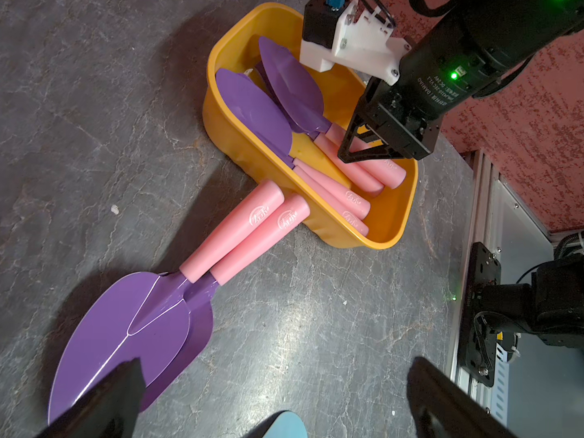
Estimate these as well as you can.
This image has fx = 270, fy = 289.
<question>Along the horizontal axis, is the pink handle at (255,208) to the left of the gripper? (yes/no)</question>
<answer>yes</answer>
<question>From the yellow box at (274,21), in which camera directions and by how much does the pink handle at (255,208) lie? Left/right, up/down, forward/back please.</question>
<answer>left: 1.6 centimeters, down: 18.5 centimeters, back: 6.1 centimeters</answer>
